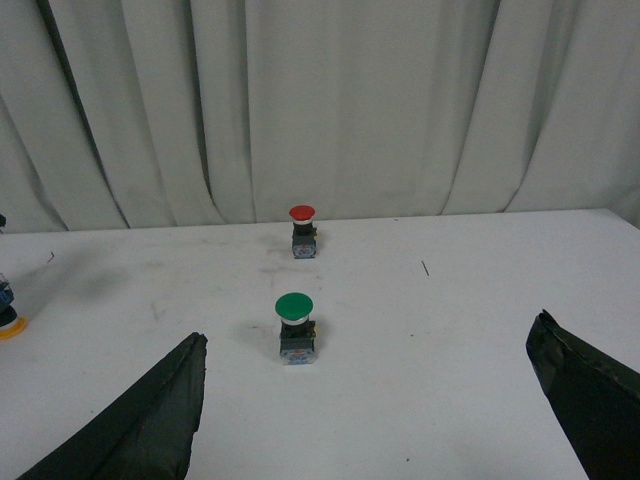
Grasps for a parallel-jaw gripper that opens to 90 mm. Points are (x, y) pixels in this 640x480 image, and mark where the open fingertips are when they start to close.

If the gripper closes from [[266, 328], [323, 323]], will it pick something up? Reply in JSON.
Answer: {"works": true}

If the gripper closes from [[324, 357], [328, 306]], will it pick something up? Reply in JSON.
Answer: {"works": false, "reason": "slips"}

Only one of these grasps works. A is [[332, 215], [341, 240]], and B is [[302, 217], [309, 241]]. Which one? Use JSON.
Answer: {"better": "B", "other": "misses"}

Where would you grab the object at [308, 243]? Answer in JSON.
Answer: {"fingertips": [[284, 229], [322, 228]]}

